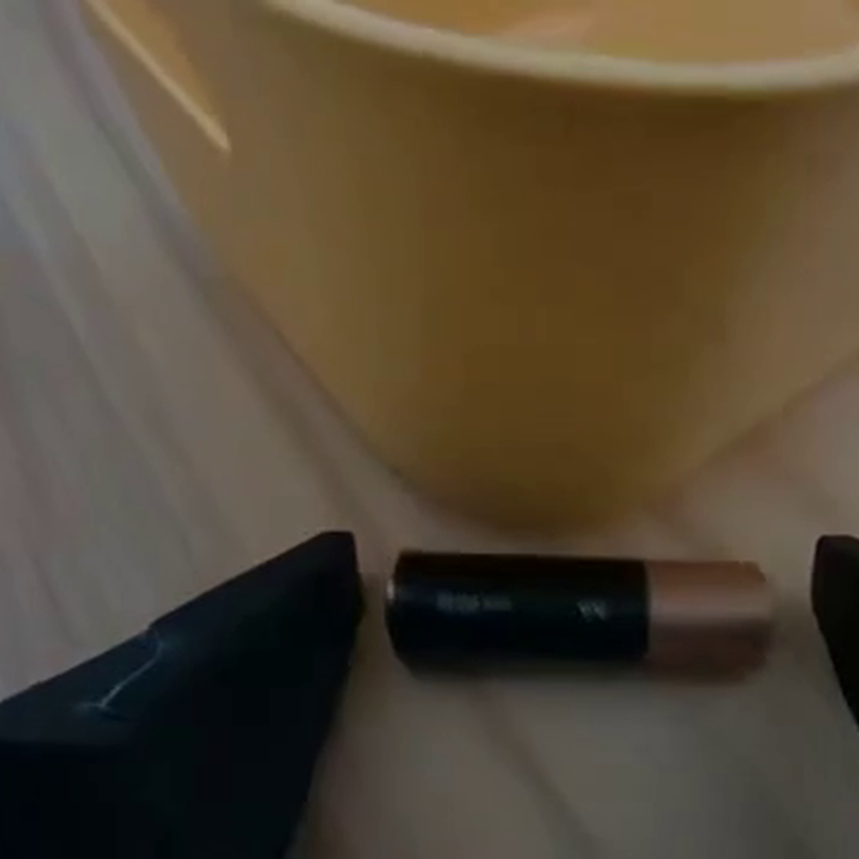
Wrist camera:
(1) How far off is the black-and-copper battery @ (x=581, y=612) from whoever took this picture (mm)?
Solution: roughly 99 millimeters
